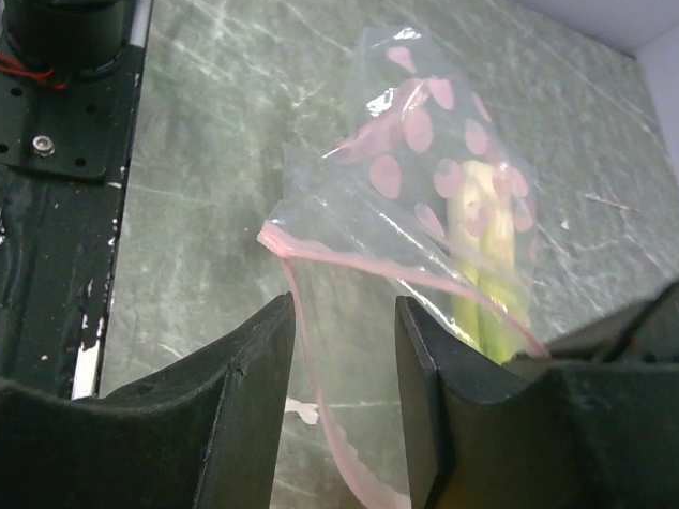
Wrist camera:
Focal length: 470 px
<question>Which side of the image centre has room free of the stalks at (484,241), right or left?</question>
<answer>left</answer>
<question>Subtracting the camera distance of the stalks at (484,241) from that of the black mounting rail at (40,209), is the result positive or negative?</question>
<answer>negative</answer>
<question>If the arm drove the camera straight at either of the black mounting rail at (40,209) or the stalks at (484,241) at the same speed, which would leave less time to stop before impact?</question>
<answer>the black mounting rail</answer>
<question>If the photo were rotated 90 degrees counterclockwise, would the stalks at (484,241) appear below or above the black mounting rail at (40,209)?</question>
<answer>above</answer>
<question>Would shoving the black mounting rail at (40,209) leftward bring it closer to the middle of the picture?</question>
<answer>no</answer>
